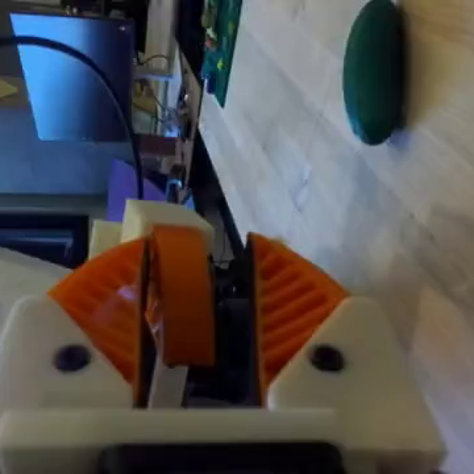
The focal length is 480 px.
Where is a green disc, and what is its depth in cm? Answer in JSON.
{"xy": [374, 58], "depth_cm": 28.8}
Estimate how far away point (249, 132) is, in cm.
59.2
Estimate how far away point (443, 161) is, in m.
0.260
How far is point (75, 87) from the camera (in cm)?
170.2
